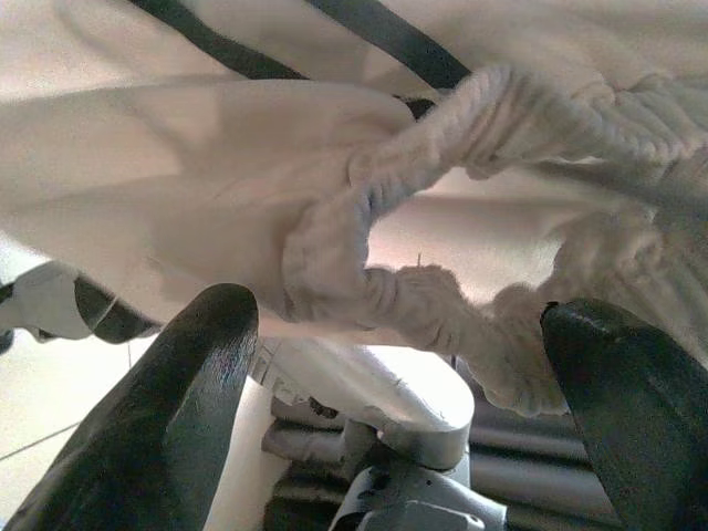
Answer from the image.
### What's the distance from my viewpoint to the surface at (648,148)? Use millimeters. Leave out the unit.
92

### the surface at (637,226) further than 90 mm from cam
Yes

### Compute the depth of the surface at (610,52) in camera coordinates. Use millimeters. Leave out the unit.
108

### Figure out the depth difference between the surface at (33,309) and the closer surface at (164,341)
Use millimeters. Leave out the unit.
418

